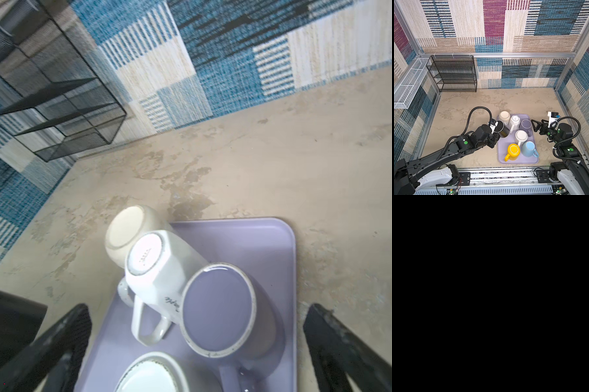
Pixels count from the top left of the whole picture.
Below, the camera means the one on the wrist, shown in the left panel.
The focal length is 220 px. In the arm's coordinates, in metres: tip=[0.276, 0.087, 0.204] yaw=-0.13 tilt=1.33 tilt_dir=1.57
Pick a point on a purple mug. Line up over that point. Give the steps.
Purple mug: at (218, 310)
Going straight down, the gripper lands at: (283, 391)
Offset right in the picture ~ -0.026 m
Offset up in the picture ~ 0.042 m
Picture right, in the arm's axes = (cos(yaw), sin(yaw)) = (cos(-0.13), sin(-0.13)) = (0.992, -0.130)
Picture up, in the arm's axes = (-sin(yaw), cos(yaw)) = (0.130, 0.992)
Move = offset right * picture right + offset up * picture up = -0.026 * (0.992, -0.130) + 0.042 * (0.130, 0.992) = (-0.020, 0.045) m
Target = tip + move = (0.276, 0.087) + (-0.020, 0.045) = (0.256, 0.132) m
Distance to move = sqrt((-0.020)**2 + 0.045**2) = 0.049 m
Already lined up (within 0.02 m)? 0.049 >= 0.02, so no
